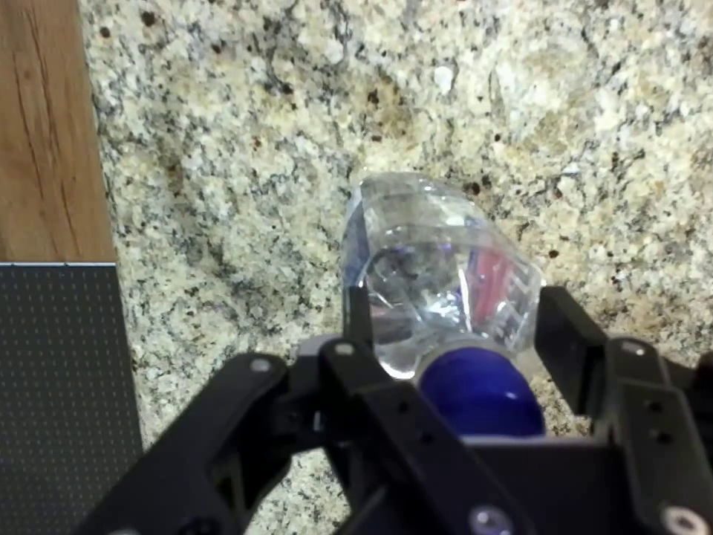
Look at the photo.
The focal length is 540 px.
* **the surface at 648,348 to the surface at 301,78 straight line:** 207 millimeters.
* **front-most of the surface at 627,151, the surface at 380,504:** The surface at 380,504.
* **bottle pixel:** 433,252
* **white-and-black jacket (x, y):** Not in view.
